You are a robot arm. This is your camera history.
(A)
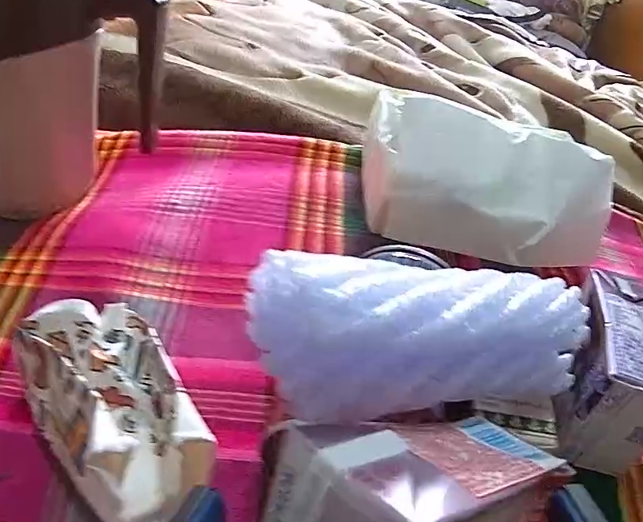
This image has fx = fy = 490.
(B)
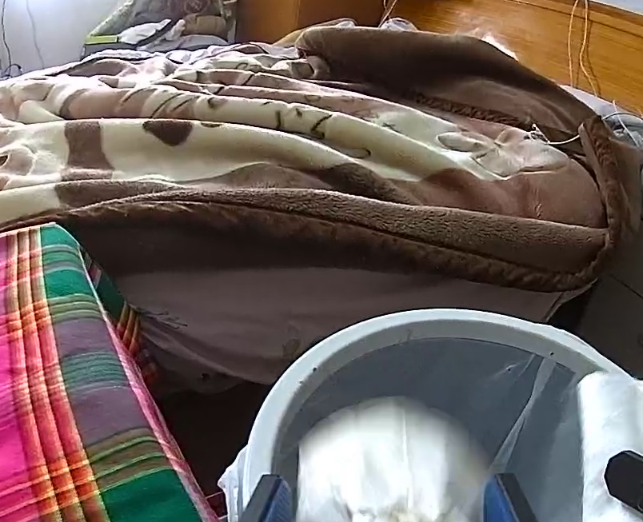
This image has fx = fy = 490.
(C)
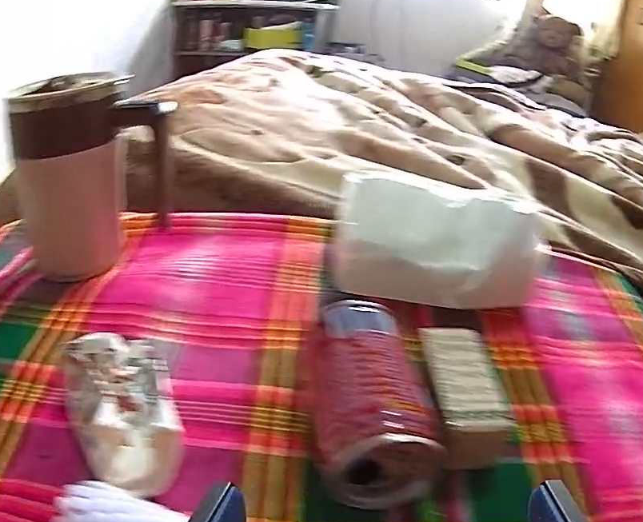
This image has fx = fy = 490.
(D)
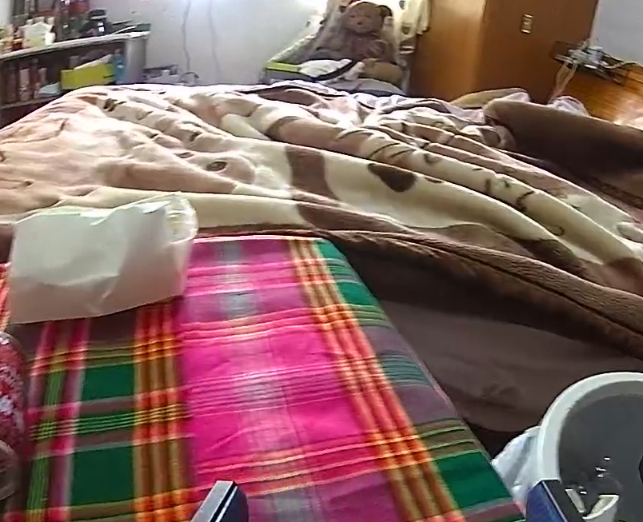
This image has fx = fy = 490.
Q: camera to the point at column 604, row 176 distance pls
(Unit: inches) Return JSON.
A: {"value_in": 41}
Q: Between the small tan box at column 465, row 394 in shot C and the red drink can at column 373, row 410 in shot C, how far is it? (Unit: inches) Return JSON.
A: {"value_in": 2}
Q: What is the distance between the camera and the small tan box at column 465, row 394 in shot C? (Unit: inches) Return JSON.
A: {"value_in": 8}
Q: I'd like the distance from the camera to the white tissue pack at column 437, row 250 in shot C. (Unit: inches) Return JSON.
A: {"value_in": 12}
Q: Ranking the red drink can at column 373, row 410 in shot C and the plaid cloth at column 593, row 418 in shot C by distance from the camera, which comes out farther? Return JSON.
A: {"value": "plaid cloth"}
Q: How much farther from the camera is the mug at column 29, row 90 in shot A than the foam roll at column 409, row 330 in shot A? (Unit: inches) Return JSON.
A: {"value_in": 4}
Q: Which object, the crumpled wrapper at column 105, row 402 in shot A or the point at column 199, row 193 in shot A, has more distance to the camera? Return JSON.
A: {"value": "point at column 199, row 193 in shot A"}
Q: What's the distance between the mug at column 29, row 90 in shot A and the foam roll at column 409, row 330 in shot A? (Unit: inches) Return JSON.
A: {"value_in": 8}
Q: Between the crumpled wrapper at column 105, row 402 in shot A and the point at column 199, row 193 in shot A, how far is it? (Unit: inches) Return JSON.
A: {"value_in": 6}
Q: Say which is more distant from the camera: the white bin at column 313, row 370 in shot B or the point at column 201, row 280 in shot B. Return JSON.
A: {"value": "point at column 201, row 280 in shot B"}
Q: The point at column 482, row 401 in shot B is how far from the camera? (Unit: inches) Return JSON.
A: {"value_in": 12}
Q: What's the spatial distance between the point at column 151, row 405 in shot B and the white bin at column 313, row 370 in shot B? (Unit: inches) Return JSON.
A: {"value_in": 3}
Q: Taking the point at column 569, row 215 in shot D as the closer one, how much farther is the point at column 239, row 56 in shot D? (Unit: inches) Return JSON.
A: {"value_in": 69}
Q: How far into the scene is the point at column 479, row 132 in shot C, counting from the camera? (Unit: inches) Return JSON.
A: {"value_in": 40}
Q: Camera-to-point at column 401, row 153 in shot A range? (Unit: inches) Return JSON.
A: {"value_in": 9}
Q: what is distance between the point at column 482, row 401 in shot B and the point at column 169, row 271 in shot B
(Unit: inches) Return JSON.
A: {"value_in": 12}
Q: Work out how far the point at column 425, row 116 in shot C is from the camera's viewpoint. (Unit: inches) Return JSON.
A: {"value_in": 39}
